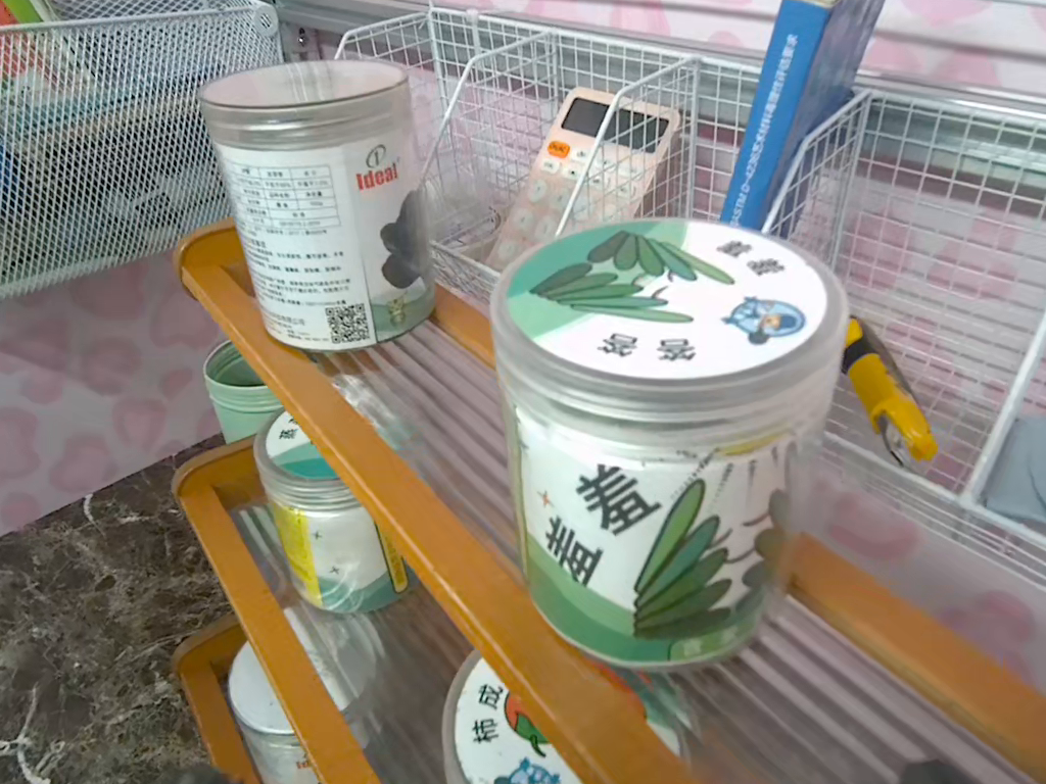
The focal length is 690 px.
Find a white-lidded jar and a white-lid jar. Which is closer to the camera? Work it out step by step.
White-lidded jar: pixel (667, 330), depth ≈ 15.1 cm
White-lid jar: pixel (347, 564), depth ≈ 35.6 cm
Compare the depths: 15.1 < 35.6
Closer: white-lidded jar
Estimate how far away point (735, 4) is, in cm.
41.1
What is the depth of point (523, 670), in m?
0.182
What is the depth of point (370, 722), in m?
0.325
